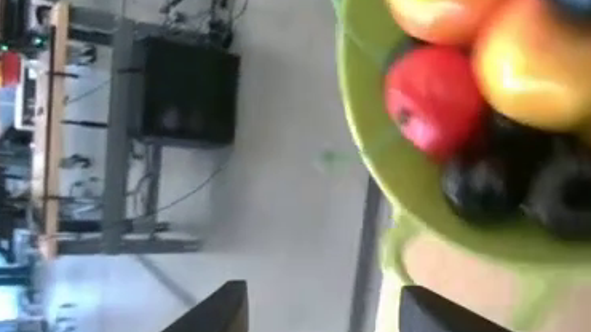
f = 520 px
Operator: How far does point (248,48) sit from point (262,29)?
[A] 0.9 feet
[B] 0.5 feet
Robot: B
Operator: Please report the distance between the lens and point (248,48).
[A] 8.7 feet
[B] 3.8 feet
[C] 5.8 feet
[D] 2.5 feet
Robot: A
Operator: Pick the nearer of point (189,29) and point (262,29).
[A] point (189,29)
[B] point (262,29)
Robot: B
Operator: How far does the camera sit from point (190,257)?
[A] 10.1 feet
[B] 16.3 feet
Robot: A
Operator: delta depth point (203,15) vs point (134,77)?
[A] 1.9 feet
[B] 0.9 feet
[C] 9.0 feet
[D] 4.1 feet
Robot: A
Operator: Between point (134,77) and point (190,257), how far is it?
[A] 1.2 feet
[B] 3.8 feet
[C] 2.1 feet
Robot: B
